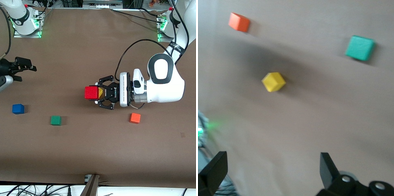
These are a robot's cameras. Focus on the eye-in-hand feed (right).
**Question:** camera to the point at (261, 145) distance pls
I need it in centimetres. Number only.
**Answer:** 68.2

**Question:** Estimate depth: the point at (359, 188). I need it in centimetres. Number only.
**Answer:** 10.4

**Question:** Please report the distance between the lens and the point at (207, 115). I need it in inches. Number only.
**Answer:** 34.3

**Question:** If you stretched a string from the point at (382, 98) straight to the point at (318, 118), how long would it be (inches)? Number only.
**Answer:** 7.7

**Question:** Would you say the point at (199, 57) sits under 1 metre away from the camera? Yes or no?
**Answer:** yes

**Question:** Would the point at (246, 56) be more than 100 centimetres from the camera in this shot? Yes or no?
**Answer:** no

